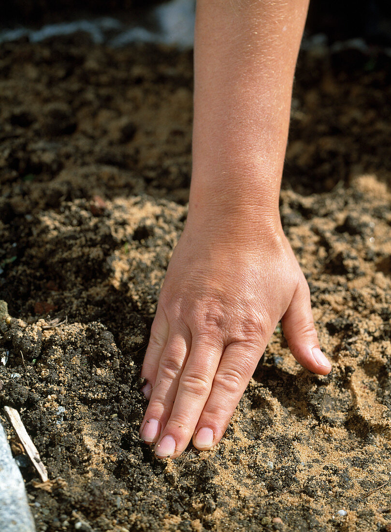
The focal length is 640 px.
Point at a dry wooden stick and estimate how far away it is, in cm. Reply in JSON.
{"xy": [26, 441], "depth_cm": 42.8}
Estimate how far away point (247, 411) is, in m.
0.478
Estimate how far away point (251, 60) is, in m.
0.479
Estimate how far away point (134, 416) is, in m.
0.455
